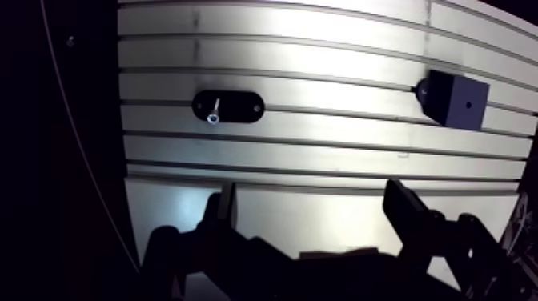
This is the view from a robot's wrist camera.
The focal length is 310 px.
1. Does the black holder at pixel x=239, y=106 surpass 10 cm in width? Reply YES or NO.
NO
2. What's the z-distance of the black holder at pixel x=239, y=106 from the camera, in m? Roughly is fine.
0.43 m
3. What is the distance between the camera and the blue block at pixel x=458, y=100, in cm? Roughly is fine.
36 cm
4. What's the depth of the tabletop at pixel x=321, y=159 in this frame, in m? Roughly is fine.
0.47 m
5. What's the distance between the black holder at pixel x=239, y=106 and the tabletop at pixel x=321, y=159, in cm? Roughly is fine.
15 cm
